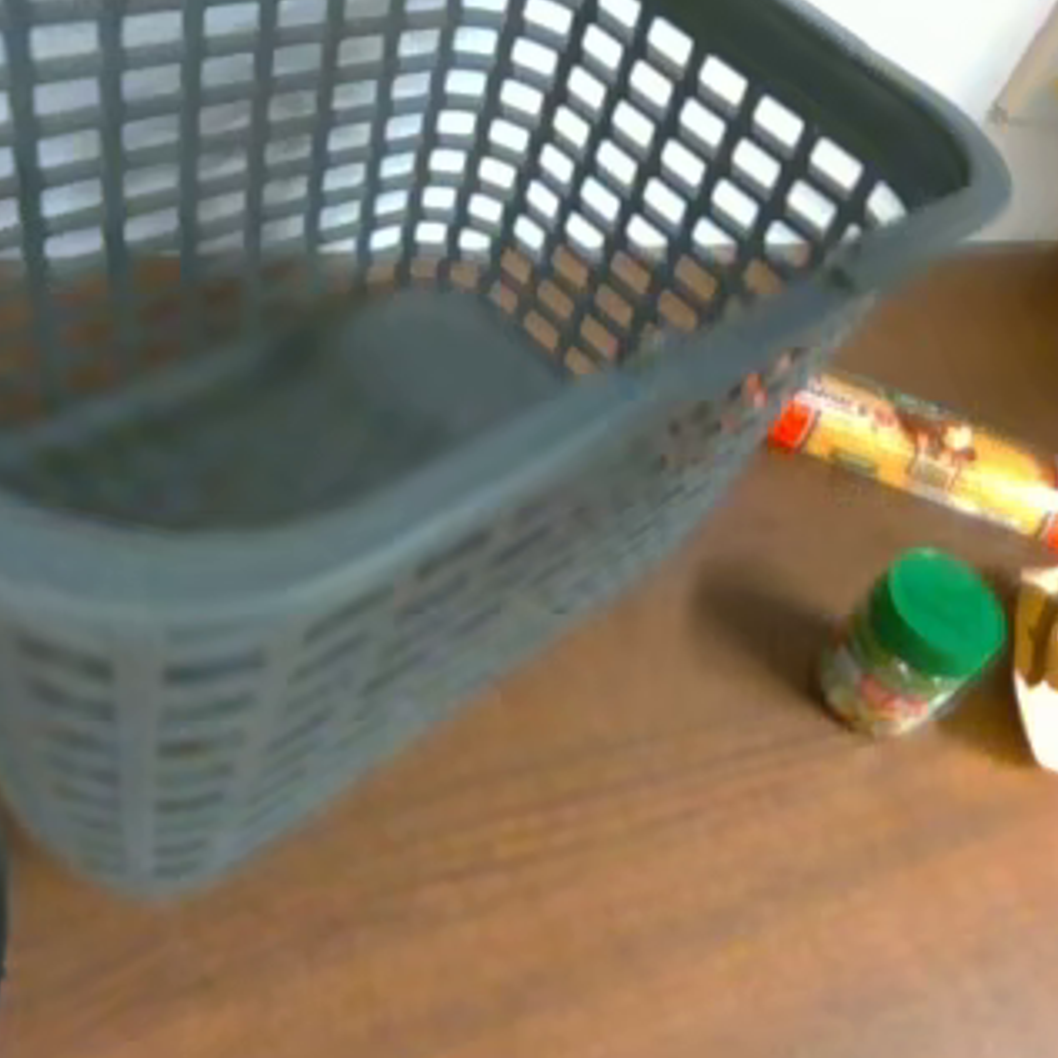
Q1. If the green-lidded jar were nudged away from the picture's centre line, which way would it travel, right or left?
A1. right

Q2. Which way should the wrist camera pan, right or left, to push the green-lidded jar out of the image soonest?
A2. left

